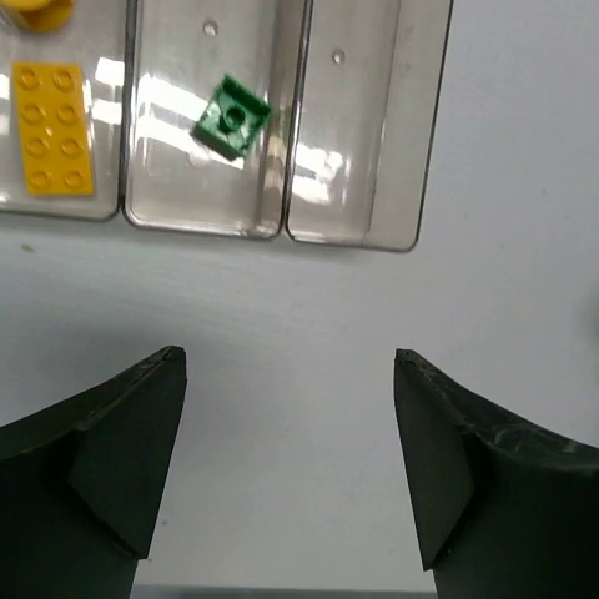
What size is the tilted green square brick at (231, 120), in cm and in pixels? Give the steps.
Physical span ≈ 4.0 cm
Endpoints: (213, 149), (251, 90)
Apparent span = sqrt((251 - 213)^2 + (149 - 90)^2) = 70 px
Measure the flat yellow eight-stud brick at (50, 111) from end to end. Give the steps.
Physical span ≈ 6.4 cm
Endpoints: (45, 63), (59, 196)
Apparent span = sqrt((59 - 45)^2 + (196 - 63)^2) = 134 px
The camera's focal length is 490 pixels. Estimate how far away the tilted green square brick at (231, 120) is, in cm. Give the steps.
Distance from the camera = focal length * physical span / apparent span = 490 * 4.0 / 70 = 28.0 cm
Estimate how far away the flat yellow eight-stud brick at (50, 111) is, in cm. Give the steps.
Distance from the camera = focal length * physical span / apparent span = 490 * 6.4 / 134 = 23.4 cm
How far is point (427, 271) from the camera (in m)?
0.352
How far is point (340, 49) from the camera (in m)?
0.303
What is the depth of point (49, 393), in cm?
29.0
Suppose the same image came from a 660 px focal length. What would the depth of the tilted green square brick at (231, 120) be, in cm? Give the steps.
Distance from the camera = focal length * physical span / apparent span = 660 * 4.0 / 70 = 37.7 cm
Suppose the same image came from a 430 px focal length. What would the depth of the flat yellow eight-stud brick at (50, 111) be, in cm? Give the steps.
Distance from the camera = focal length * physical span / apparent span = 430 * 6.4 / 134 = 20.5 cm
